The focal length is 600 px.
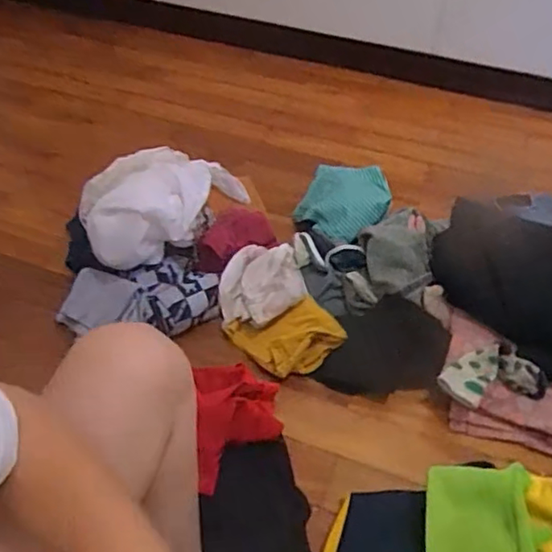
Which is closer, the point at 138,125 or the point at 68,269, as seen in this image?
the point at 68,269

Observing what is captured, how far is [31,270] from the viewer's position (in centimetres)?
124.1

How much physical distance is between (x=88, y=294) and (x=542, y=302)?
80.3cm

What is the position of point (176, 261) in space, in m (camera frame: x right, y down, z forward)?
(-0.189, -0.027, 1.150)

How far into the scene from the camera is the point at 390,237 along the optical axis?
1.06 meters

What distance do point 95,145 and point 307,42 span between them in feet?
2.37

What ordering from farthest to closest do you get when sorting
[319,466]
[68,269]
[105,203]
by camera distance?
[68,269], [105,203], [319,466]

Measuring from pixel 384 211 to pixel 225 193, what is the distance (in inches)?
12.64

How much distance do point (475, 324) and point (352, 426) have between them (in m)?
0.29

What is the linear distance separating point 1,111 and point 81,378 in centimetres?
142.2

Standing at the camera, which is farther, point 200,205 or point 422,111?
point 422,111

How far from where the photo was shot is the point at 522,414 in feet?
3.12

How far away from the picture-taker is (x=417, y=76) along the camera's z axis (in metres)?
1.75

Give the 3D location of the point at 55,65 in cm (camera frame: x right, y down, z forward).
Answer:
(-68.5, -65.3, 188.8)

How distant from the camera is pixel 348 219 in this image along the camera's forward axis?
1.24m

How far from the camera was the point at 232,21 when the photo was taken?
75.77 inches

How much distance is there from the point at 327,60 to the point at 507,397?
1.22 m

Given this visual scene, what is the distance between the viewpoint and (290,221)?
1.37 metres

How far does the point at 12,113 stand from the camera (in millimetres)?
1667

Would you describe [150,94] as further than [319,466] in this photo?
Yes

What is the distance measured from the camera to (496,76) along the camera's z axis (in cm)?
171.3

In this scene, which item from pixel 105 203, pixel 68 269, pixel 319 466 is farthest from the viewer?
pixel 68 269

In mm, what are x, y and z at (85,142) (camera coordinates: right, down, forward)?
(-490, -343, 1566)
